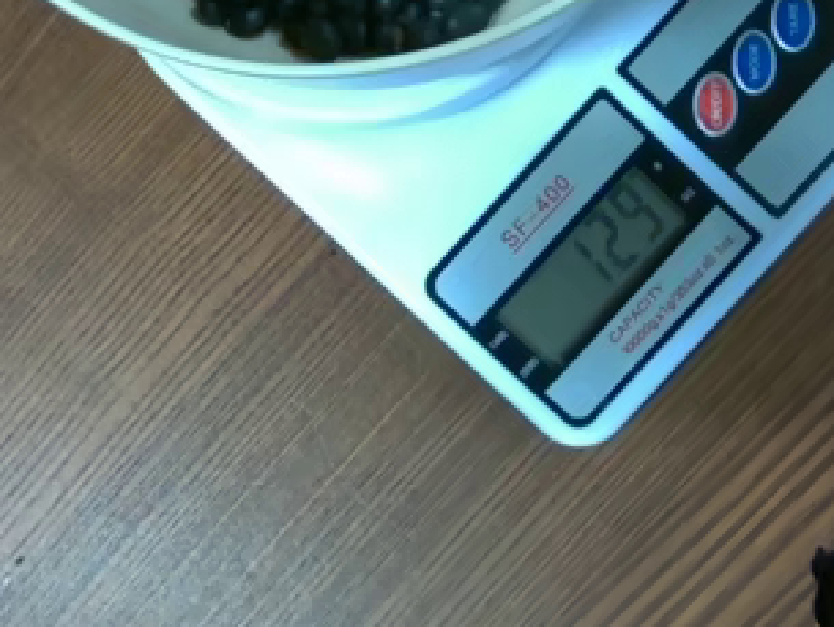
Query: To get the display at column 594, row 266 out of the picture by the longest sideways route, do I slide it right or left?
Result: left
Query: In a per-half count of items, which half's total, left or right, does the display not add to?
Result: left
